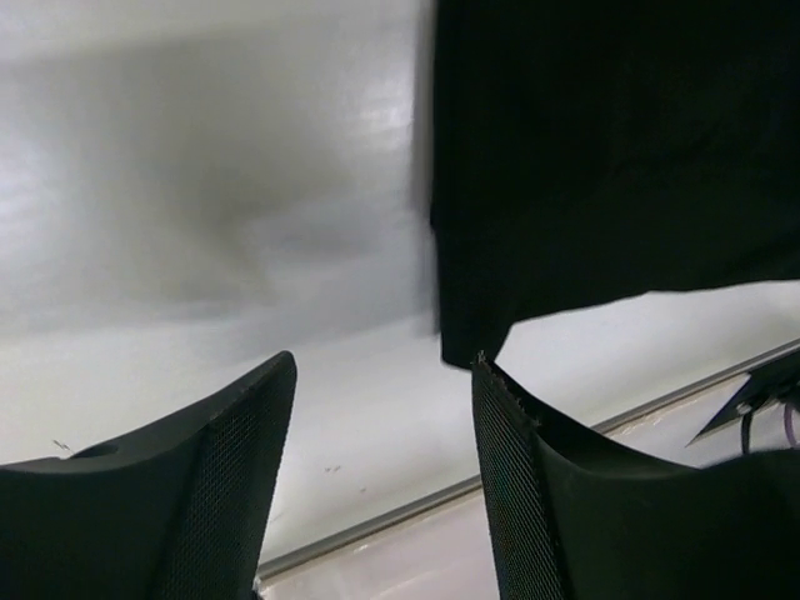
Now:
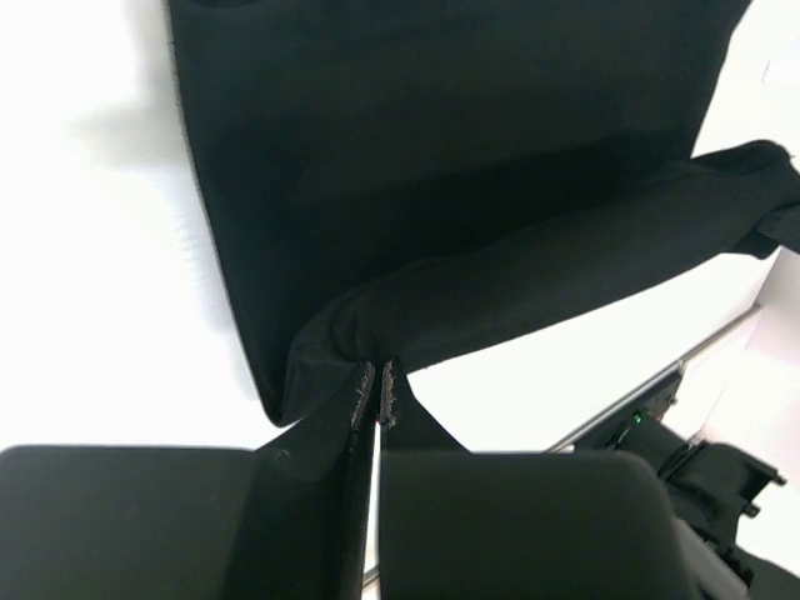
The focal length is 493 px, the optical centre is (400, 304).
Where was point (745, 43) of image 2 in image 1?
out of view
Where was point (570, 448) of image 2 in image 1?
[744, 377]
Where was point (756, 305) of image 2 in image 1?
out of view
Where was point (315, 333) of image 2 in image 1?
moved
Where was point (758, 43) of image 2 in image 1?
out of view
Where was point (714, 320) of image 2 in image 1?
out of view
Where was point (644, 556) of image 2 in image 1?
on the gripper
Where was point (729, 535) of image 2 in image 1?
out of view
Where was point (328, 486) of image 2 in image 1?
on the gripper
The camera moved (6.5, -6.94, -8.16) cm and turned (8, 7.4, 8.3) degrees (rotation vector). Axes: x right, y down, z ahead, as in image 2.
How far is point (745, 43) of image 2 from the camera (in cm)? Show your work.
In image 1: out of view, so can't triangulate
Depth by eye ≈ 32.5 cm
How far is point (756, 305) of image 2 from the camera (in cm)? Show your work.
In image 1: out of view, so can't triangulate
Depth by eye ≈ 67.4 cm
